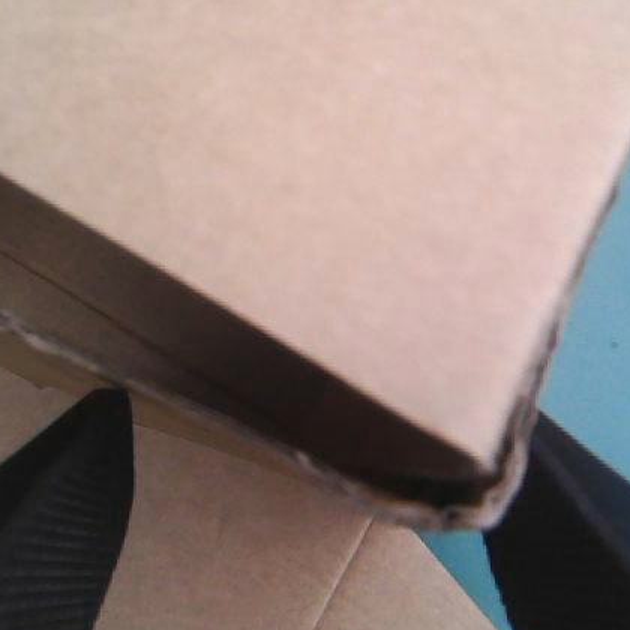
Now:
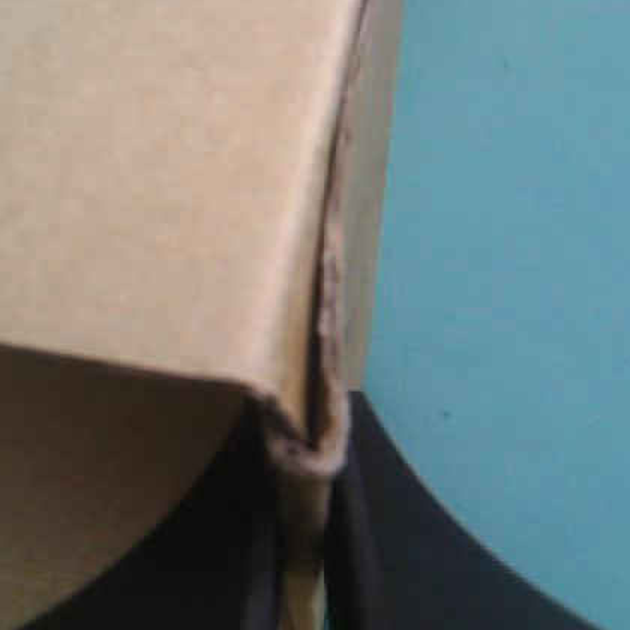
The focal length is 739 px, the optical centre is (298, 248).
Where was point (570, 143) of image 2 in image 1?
out of view
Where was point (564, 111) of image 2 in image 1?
out of view
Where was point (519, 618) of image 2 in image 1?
on the gripper
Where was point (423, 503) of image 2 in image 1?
on the gripper
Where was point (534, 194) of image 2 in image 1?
out of view
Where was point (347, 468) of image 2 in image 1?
on the gripper
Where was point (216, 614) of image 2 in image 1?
on the gripper
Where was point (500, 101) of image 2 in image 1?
out of view
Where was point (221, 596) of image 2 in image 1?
on the gripper
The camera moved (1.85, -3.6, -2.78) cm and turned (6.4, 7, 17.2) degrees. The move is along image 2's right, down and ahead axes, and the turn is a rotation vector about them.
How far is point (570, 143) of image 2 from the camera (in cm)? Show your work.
In image 1: out of view, so can't triangulate
Depth by eye ≈ 33.0 cm
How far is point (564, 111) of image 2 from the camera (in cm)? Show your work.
In image 1: out of view, so can't triangulate
Depth by eye ≈ 33.6 cm
